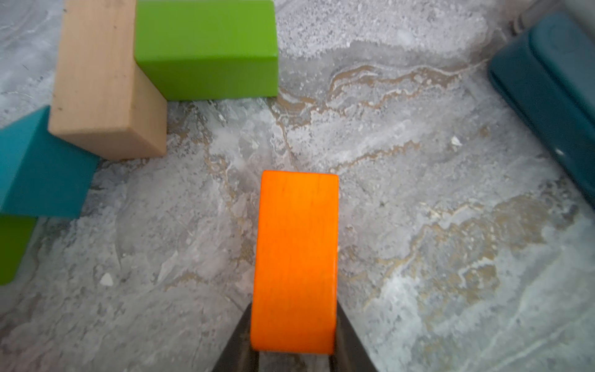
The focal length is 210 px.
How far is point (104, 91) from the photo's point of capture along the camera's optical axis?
0.08 m

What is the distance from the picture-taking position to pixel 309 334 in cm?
7.3

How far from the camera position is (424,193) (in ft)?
0.39

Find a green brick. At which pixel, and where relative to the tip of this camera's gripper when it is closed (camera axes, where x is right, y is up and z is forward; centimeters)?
(205, 44), offset (-3.6, 10.8, -0.8)

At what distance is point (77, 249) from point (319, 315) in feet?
0.37

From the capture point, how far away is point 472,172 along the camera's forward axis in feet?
0.40

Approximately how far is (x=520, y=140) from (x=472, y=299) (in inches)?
3.84

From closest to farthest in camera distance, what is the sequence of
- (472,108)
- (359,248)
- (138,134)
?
1. (138,134)
2. (359,248)
3. (472,108)

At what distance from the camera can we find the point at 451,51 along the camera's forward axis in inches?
5.36

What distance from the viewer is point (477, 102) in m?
0.13

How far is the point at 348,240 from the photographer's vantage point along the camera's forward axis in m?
0.11

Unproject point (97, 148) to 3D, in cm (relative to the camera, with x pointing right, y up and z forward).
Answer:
(-8.4, 1.7, 9.0)

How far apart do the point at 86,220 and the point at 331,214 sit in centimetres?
11.3

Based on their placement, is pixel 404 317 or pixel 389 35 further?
pixel 389 35

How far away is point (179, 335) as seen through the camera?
9.4cm

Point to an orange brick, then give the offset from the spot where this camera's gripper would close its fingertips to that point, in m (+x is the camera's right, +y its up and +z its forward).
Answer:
(296, 260), offset (0.001, 0.026, -0.018)

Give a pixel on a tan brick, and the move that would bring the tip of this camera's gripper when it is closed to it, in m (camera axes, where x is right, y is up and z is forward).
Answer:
[99, 77], offset (-0.075, 0.092, -0.014)

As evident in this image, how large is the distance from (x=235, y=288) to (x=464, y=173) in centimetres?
14.1

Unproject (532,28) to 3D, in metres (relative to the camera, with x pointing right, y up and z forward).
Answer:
(0.132, 0.083, 0.114)

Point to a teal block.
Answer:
(38,167)

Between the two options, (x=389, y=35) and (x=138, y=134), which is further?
(x=389, y=35)
